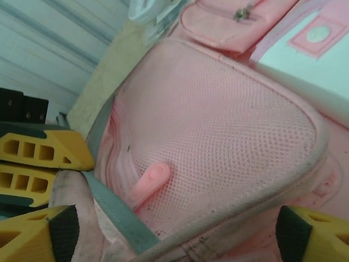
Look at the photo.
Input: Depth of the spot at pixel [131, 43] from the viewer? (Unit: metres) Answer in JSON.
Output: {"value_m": 0.537}
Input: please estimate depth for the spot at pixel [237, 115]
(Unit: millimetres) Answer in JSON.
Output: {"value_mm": 143}
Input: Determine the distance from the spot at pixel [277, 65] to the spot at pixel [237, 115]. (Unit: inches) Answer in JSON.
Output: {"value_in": 1.8}
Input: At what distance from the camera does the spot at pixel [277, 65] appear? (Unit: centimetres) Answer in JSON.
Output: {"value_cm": 15.5}
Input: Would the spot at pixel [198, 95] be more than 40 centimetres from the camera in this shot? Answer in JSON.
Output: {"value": false}
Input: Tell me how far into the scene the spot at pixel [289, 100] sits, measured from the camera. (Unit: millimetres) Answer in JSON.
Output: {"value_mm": 129}
